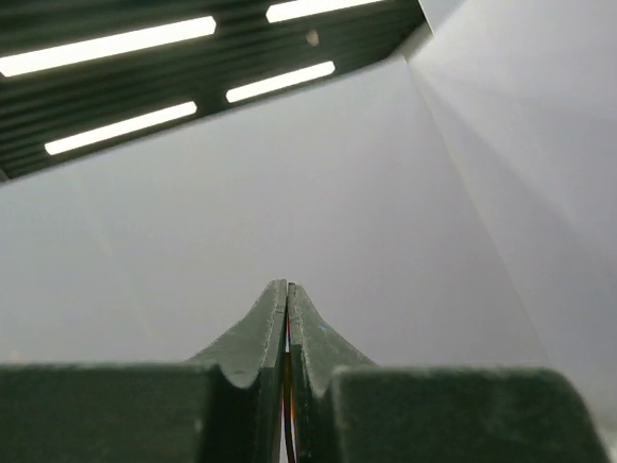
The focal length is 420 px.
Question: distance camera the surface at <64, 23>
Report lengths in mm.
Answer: roughly 1904 millimeters

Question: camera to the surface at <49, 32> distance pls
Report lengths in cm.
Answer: roughly 190 centimeters

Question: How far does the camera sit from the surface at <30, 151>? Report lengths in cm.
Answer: roughly 272 centimeters

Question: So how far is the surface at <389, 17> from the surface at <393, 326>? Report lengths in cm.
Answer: roughly 355 centimeters

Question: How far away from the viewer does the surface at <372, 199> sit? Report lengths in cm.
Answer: roughly 94 centimeters

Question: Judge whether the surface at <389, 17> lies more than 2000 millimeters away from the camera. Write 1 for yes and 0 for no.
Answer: 1

